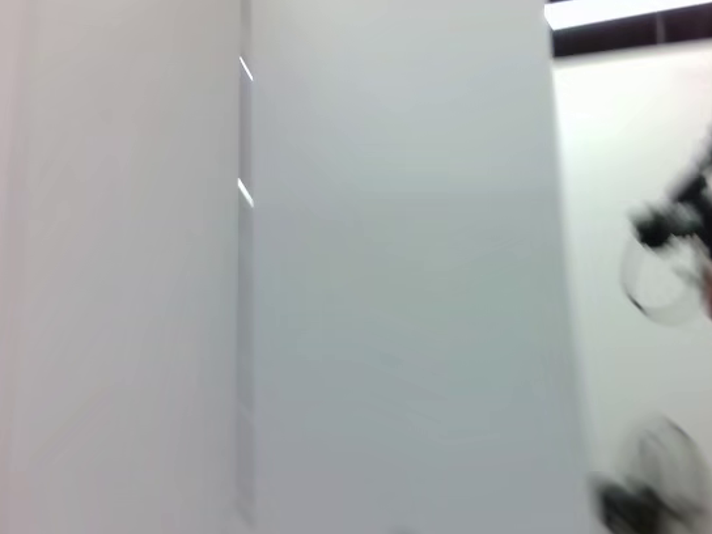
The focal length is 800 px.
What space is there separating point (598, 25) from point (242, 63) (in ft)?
7.532

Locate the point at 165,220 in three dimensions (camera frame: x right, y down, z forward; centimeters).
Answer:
(-19.9, -4.9, 83.8)

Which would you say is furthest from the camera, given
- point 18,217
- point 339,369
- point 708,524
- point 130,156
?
point 708,524

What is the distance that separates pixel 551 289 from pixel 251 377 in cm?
38.0

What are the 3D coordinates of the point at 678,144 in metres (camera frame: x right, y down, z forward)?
(0.936, -0.355, 2.345)

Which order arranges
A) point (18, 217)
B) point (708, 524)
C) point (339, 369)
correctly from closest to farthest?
1. point (18, 217)
2. point (339, 369)
3. point (708, 524)

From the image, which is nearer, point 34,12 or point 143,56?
point 34,12

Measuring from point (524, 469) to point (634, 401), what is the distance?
1.411 m

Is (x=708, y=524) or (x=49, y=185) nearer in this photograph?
(x=49, y=185)

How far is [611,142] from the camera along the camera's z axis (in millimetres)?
2406

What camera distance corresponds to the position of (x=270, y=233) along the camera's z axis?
1.018m

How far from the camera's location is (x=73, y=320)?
687 mm

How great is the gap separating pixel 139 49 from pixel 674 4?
8.505 ft

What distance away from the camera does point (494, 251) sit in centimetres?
92.4

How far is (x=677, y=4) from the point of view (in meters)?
2.896

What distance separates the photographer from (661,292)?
83.47 inches

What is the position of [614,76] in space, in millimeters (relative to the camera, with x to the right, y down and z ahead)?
(780, -575, 2442)

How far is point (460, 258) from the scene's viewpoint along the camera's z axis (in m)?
0.935

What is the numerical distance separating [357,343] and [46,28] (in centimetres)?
48.3

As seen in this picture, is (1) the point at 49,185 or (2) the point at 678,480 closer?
(1) the point at 49,185

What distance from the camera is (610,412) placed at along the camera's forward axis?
217.4 cm

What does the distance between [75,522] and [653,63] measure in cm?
223.9

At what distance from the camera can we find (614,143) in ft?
7.880
